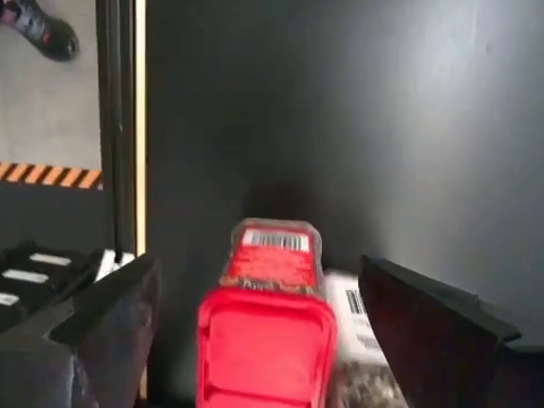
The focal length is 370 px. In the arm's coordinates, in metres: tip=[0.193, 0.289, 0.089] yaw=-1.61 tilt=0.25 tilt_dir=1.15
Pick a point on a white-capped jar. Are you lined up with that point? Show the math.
White-capped jar: at (353, 330)
Spot straight below the gripper: (285, 195)
Offset right in the image ≈ 0.036 m
Offset up in the image ≈ -0.051 m
Image right, in the arm's axes = (cos(yaw), sin(yaw)) = (cos(-1.61), sin(-1.61)) = (-0.039, -0.999)
Image up, in the arm's axes = (-sin(yaw), cos(yaw)) = (0.999, -0.039)
Move = offset right × image right + offset up × image up = 0.036 × (-0.039, -0.999) + (-0.051) × (0.999, -0.039) = (-0.052, -0.034) m
New position = tip + move = (0.193, 0.289) + (-0.052, -0.034) = (0.141, 0.255) m
Length of the move = √((-0.052)² + (-0.034)²) = 0.062 m
Lined up (within 0.02 m)? 0.062 ≥ 0.02, so no
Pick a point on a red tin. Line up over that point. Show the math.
Red tin: at (266, 315)
Spot straight below the gripper: (285, 195)
Offset right in the image ≈ 0.001 m
Offset up in the image ≈ -0.024 m
Image right, in the arm's axes = (cos(yaw), sin(yaw)) = (cos(-1.61), sin(-1.61)) = (-0.039, -0.999)
Image up, in the arm's axes = (-sin(yaw), cos(yaw)) = (0.999, -0.039)
Move = offset right × image right + offset up × image up = 0.001 × (-0.039, -0.999) + (-0.024) × (0.999, -0.039) = (-0.024, 0.000) m
New position = tip + move = (0.193, 0.289) + (-0.024, 0.000) = (0.169, 0.289) m
Length of the move = √((-0.024)² + 0.000²) = 0.024 m
Already lined up (within 0.02 m)? 0.024 ≥ 0.02, so no
